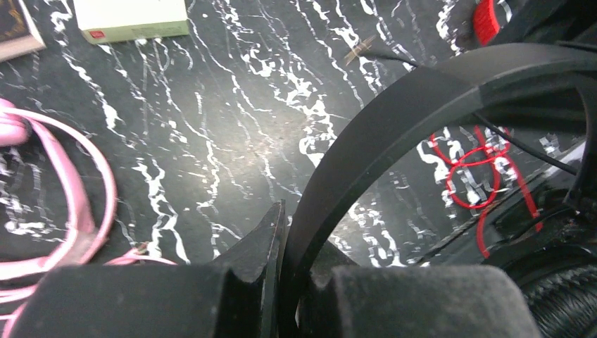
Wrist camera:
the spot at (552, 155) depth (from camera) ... 479mm.
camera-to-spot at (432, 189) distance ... 424mm.
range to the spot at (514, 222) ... 442mm.
